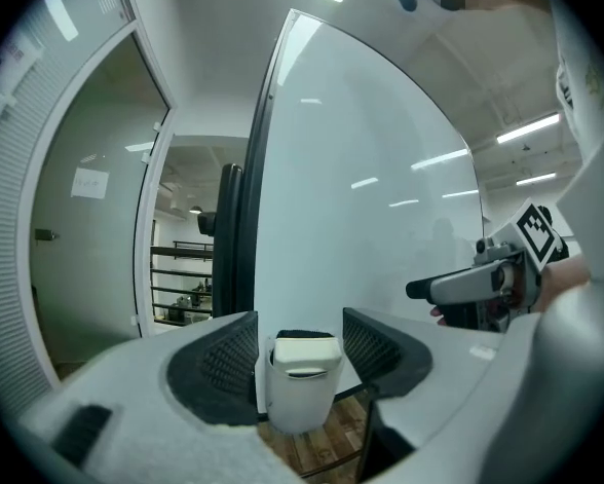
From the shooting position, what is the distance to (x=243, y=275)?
14.3 cm

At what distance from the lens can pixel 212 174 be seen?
3280 millimetres

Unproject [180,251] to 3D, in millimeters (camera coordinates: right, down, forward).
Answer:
(-1137, 93, 1220)

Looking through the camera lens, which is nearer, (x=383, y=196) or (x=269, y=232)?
(x=269, y=232)

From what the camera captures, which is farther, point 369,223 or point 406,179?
point 406,179

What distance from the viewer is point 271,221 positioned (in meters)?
0.157

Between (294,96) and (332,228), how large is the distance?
19.3cm

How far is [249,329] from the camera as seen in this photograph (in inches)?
3.06

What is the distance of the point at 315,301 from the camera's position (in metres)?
0.177

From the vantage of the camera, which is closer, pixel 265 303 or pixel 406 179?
pixel 265 303

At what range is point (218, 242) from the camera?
0.433 ft

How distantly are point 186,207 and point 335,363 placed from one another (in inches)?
186.70

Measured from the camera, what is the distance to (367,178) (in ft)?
0.689

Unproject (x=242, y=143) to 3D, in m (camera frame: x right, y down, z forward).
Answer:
(-0.644, -1.085, 1.456)

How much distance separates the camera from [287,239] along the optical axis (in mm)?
164

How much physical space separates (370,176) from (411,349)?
0.229 metres

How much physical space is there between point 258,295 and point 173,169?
4705 mm
